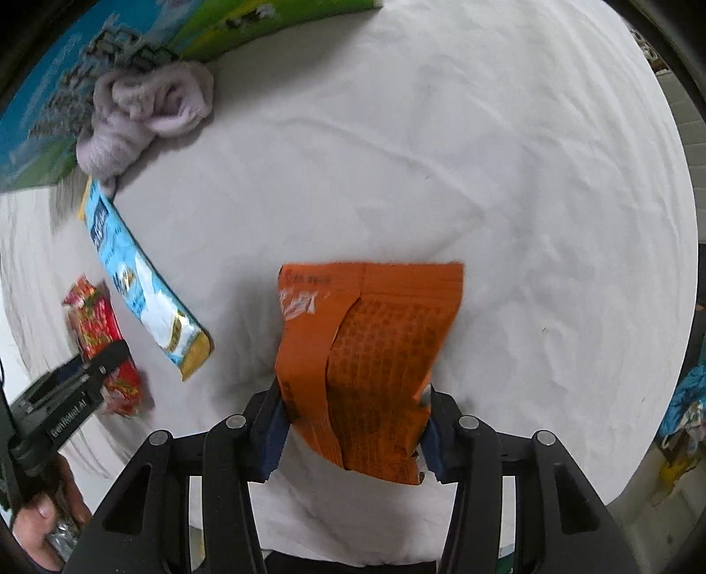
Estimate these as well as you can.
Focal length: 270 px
distance from the orange packet near (366, 353) to the long blue packet near (141, 282) is roughly one hundred twenty-one millimetres
Of the long blue packet near (141, 282) and the orange packet near (366, 353), the camera is closer to the orange packet.
The distance between the lens and pixel (361, 494) is one hundred twenty-three millimetres.
The estimated depth of pixel (305, 172) from the camera is eighty-seven millimetres.
From where the picture was taken, pixel (548, 223) is about seventy-seven millimetres away.
